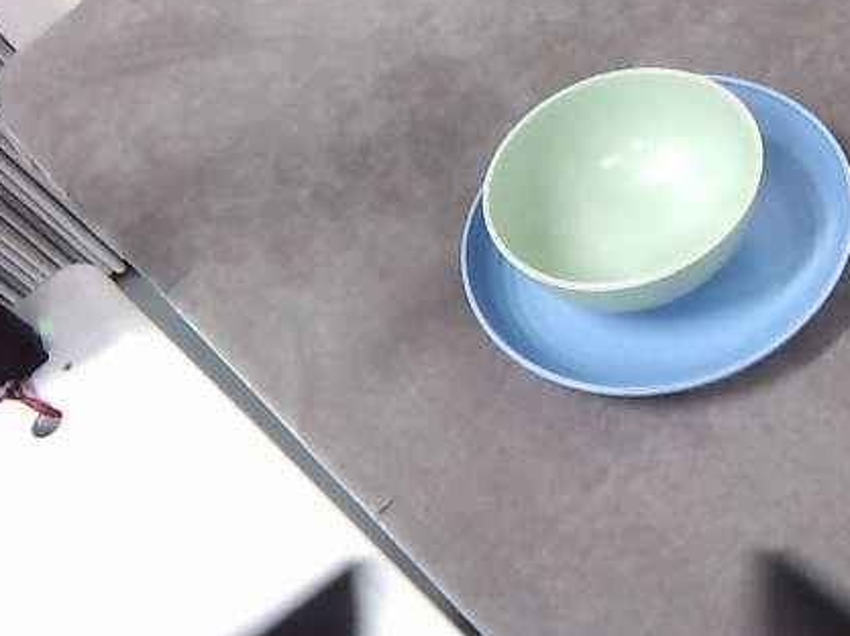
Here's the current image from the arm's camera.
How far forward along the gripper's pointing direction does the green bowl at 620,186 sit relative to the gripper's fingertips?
383mm
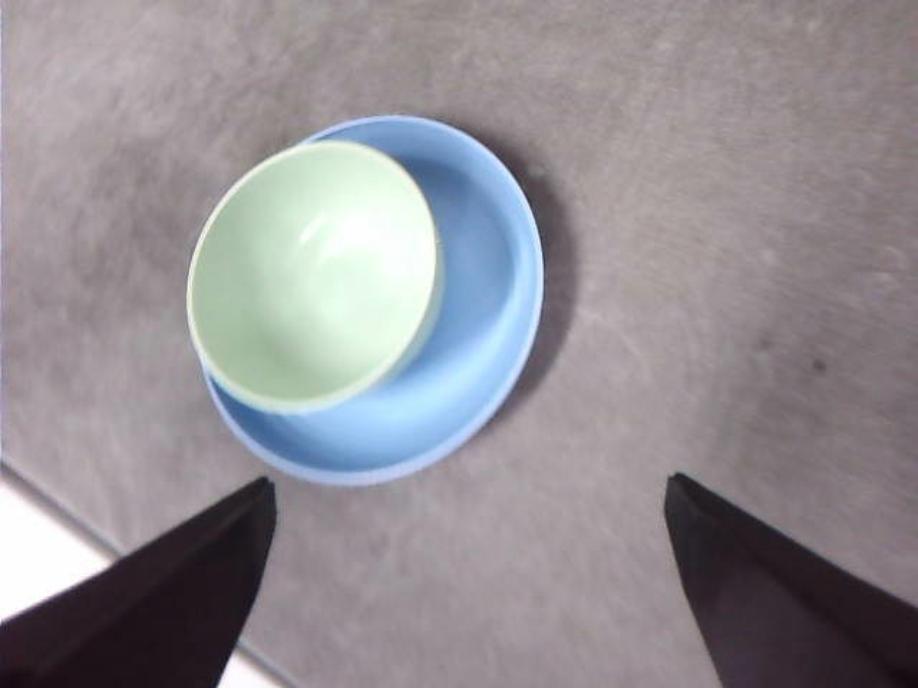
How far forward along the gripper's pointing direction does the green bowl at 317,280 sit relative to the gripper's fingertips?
244mm
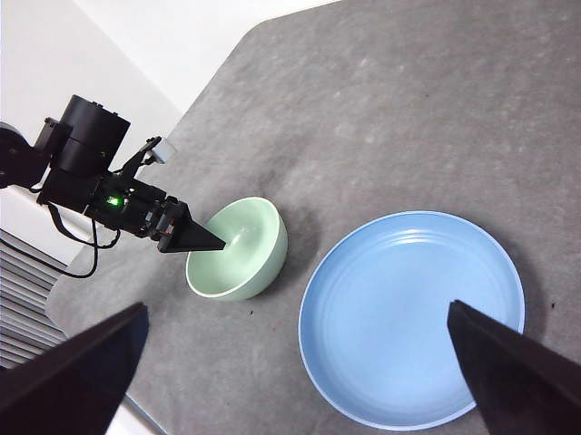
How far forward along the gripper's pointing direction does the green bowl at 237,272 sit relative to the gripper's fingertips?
350mm
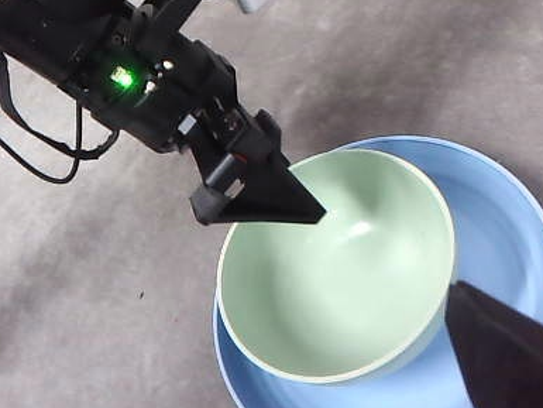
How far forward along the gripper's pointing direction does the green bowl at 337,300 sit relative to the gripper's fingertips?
218mm
